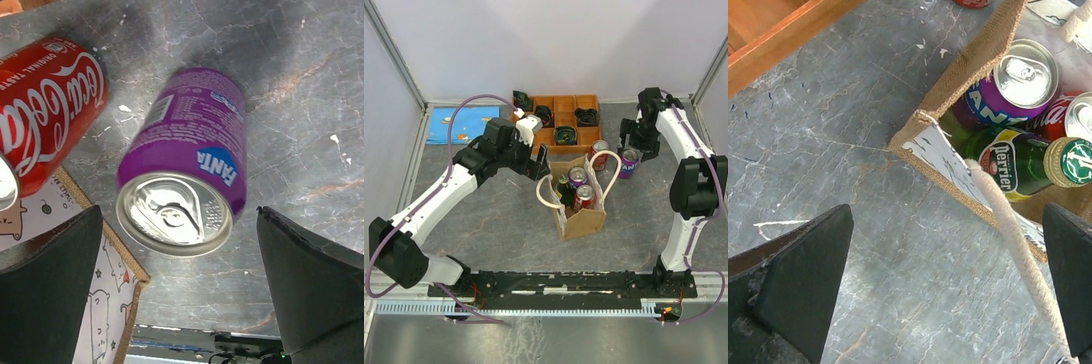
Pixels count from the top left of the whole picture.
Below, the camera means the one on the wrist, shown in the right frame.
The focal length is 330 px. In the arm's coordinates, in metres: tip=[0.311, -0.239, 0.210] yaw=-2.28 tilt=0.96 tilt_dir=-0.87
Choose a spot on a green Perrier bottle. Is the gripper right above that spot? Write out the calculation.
Green Perrier bottle: pixel (1025, 163)
Spot straight below the gripper: (906, 197)
Offset right in the picture ~ 0.064 m
Offset up in the picture ~ 0.025 m
Picture right, in the arm's axes = (cos(yaw), sin(yaw)) = (cos(-2.28), sin(-2.28)) = (-0.651, -0.759)
Picture up, in the arm's axes = (-sin(yaw), cos(yaw)) = (0.759, -0.651)
Move = offset right * picture right + offset up * picture up = 0.064 * (-0.651, -0.759) + 0.025 * (0.759, -0.651) = (-0.023, -0.065) m
New position = tip + move = (0.311, -0.239) + (-0.023, -0.065) = (0.288, -0.304) m
Distance to move = sqrt((-0.023)**2 + (-0.065)**2) = 0.069 m
Lined up (within 0.02 m)? 0.069 >= 0.02, so no
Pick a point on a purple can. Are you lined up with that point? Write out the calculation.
Purple can: pixel (1016, 84)
Spot straight below the gripper: (906, 197)
Offset right in the picture ~ 0.071 m
Offset up in the picture ~ 0.087 m
Picture right, in the arm's axes = (cos(yaw), sin(yaw)) = (cos(-2.28), sin(-2.28)) = (-0.651, -0.759)
Picture up, in the arm's axes = (-sin(yaw), cos(yaw)) = (0.759, -0.651)
Move = offset right * picture right + offset up * picture up = 0.071 * (-0.651, -0.759) + 0.087 * (0.759, -0.651) = (0.020, -0.111) m
New position = tip + move = (0.311, -0.239) + (0.020, -0.111) = (0.331, -0.350) m
Distance to move = sqrt(0.020**2 + (-0.111)**2) = 0.113 m
Lined up (within 0.02 m)? 0.113 >= 0.02, so no
